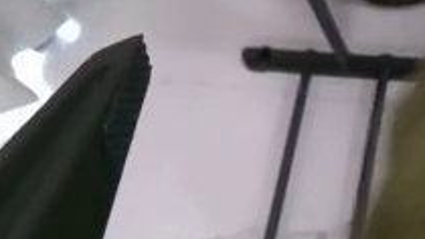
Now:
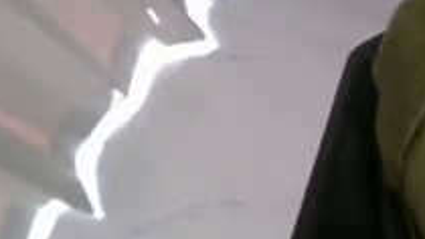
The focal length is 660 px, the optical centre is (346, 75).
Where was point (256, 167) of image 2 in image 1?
[119, 224]
